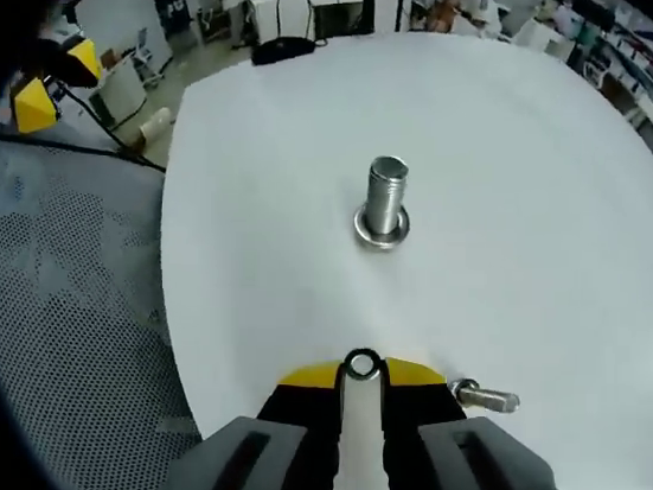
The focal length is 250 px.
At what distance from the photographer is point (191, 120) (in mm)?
287

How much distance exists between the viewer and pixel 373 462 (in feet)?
0.353

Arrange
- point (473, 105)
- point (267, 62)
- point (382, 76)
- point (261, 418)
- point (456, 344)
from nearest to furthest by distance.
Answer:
point (261, 418), point (456, 344), point (473, 105), point (382, 76), point (267, 62)

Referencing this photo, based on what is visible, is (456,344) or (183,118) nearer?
(456,344)

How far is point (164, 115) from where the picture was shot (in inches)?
36.05

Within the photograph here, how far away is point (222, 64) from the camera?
2.191 metres

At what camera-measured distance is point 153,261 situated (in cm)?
20.4

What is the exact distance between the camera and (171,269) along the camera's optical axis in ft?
0.600

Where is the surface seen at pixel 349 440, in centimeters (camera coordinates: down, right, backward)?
(11.7, 1.0, -11.6)

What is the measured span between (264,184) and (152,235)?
0.439 feet

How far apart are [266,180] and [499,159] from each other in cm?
22.6

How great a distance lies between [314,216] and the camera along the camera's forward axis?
0.187 meters

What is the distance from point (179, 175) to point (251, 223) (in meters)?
0.127

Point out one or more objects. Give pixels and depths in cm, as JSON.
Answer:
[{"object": "white desk", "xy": [548, 203], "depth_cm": 17.0}, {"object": "washer", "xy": [364, 367], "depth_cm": 12.0}, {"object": "threaded stud", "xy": [385, 195], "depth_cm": 12.4}, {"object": "loose bolt", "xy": [485, 398], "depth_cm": 8.8}]

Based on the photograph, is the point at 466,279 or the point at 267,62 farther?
the point at 267,62

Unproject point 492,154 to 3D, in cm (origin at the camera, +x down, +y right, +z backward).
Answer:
(-9.2, 16.4, -20.0)

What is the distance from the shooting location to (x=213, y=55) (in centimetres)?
249.3

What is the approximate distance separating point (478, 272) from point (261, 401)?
17.0 centimetres
